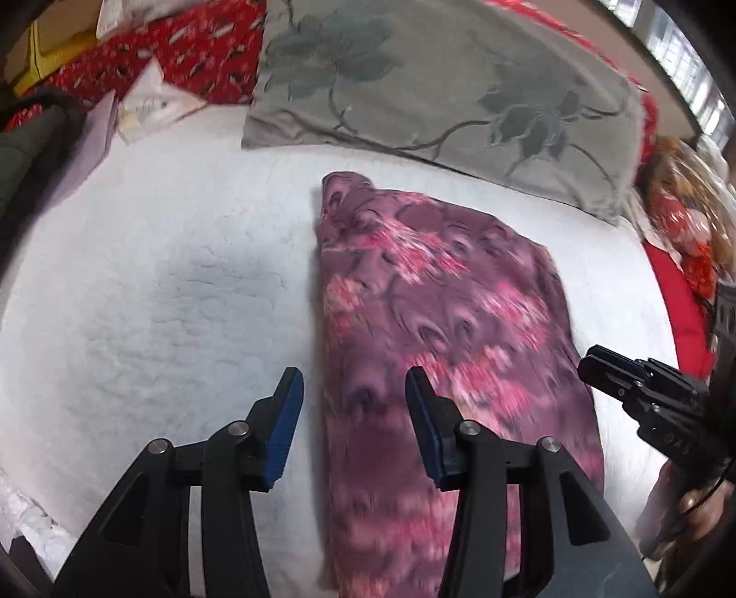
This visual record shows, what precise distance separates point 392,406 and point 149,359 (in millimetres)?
159

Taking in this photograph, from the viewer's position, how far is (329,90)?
0.246 m

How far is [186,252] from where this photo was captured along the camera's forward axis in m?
0.193

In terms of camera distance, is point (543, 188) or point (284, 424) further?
point (543, 188)

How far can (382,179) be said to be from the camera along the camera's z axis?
27.0 centimetres

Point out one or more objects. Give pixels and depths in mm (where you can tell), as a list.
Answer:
- white bed cover (161, 285): 176 mm
- yellow box (54, 54)

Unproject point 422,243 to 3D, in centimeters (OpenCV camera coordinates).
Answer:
(4.0, -3.7, 17.4)

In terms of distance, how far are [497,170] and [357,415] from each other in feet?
1.099

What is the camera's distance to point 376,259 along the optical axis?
0.514ft

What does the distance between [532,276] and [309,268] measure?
0.566 ft

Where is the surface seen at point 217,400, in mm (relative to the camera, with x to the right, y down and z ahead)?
(-86, 60, 150)

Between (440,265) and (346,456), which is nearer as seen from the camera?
(346,456)

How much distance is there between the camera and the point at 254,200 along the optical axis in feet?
0.756

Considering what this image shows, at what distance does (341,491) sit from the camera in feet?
0.348

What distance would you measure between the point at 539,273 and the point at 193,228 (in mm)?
289

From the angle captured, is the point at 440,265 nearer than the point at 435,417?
No

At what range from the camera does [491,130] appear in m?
0.272

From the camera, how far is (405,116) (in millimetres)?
264
